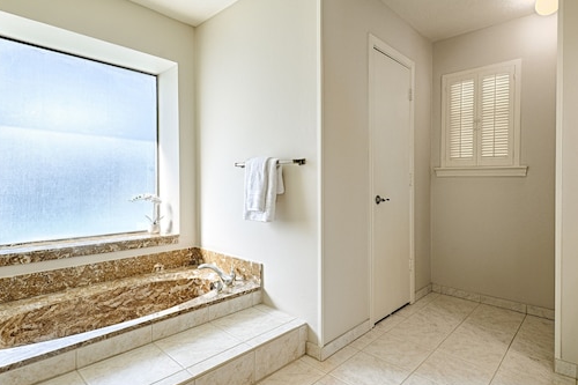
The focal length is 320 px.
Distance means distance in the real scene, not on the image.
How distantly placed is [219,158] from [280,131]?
78cm

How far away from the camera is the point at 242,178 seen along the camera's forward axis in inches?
102

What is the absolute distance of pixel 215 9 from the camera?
8.84 ft

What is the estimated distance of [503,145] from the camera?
2623 mm

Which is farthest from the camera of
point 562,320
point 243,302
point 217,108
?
point 217,108

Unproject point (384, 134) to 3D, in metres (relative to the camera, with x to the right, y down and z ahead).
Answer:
(0.76, -0.46, 2.49)

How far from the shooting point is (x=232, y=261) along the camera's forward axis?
2653 millimetres

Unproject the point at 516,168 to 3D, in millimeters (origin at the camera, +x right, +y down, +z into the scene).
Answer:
(1912, -204, 2542)

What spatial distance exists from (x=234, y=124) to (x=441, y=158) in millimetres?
1983

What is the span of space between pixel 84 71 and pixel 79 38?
374mm

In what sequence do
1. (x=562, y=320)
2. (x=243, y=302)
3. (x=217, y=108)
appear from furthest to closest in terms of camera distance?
1. (x=217, y=108)
2. (x=243, y=302)
3. (x=562, y=320)

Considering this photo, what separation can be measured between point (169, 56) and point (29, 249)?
5.90 feet

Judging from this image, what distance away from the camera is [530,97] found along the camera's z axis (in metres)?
2.48

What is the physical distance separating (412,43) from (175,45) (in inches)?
82.2

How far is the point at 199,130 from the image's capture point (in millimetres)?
3011

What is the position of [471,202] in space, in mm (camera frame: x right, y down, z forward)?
(1692, 96, 2842)

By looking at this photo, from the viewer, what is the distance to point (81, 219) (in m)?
2.74

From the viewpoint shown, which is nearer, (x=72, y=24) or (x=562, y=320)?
(x=562, y=320)

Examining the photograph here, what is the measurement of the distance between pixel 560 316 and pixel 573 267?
30cm

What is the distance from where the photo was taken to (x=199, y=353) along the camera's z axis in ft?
5.82

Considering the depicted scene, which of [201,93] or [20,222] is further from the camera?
[201,93]

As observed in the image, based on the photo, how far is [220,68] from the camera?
108 inches

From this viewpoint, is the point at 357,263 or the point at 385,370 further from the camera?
the point at 357,263
